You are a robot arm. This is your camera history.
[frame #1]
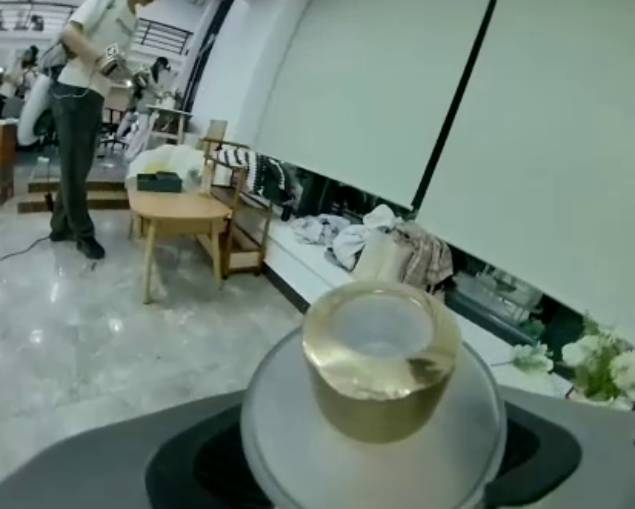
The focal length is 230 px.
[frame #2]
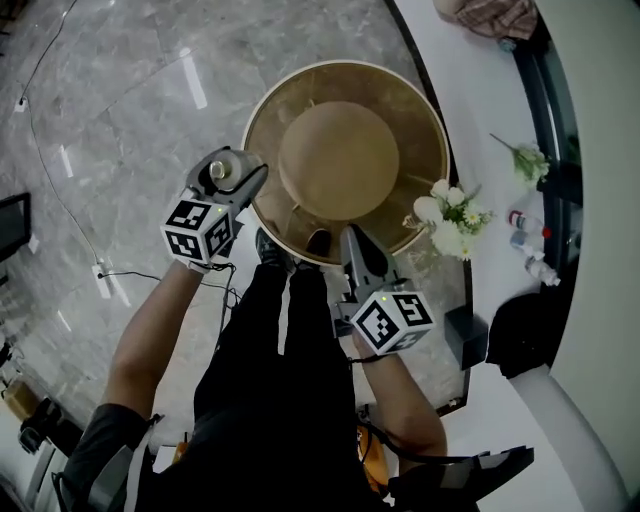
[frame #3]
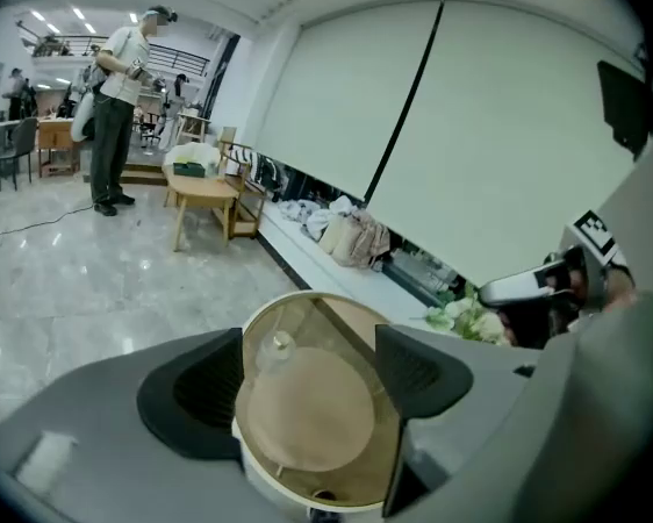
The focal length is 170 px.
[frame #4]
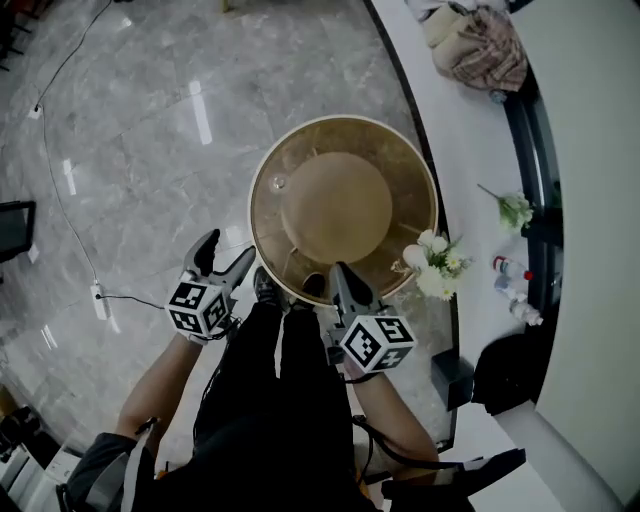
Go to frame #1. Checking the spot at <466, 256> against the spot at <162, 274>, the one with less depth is the spot at <466, 256>.
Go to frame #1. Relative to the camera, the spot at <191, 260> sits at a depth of 1.6 m.
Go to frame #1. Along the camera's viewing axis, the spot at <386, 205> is 1.2 m out.
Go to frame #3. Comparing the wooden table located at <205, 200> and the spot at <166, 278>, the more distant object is the wooden table located at <205, 200>.
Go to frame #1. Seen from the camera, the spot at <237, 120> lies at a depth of 2.1 m.
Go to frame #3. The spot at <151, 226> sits 1.1 m from the camera.
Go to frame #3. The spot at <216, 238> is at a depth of 1.4 m.
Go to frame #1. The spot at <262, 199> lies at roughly 1.5 m from the camera.
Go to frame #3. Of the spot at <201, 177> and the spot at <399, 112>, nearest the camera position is the spot at <399, 112>.
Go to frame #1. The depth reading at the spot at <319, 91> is 1.5 m.
